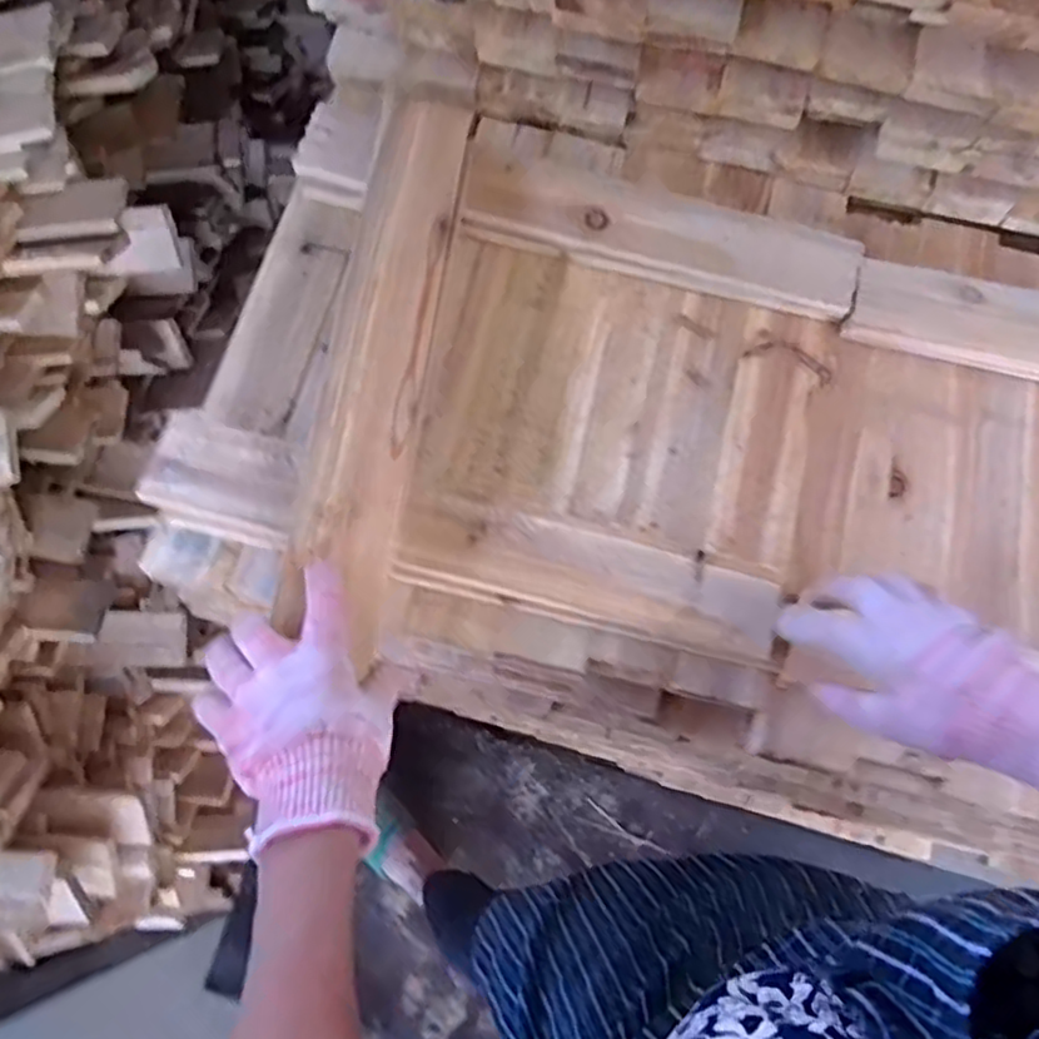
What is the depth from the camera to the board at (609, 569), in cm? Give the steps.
Edge pixels: (405, 534), (774, 621)
Real span parallel to the image plane ≈ 29.4 cm
Span in pixels = √((774 − 405)² + (621 − 534)²) = 379 px
Focal length ≈ 780 px
Distance = focal length × real span / span in pixels = 780 × 29.4 / 379 = 60.5 cm
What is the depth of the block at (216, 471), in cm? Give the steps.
Edge pixels: (143, 472), (291, 526)
Real span parallel to the image plane ≈ 12.5 cm
Span in pixels = √((291 − 143)² + (526 − 472)²) = 158 px
Distance = focal length × real span / span in pixels = 780 × 12.5 / 158 = 61.7 cm
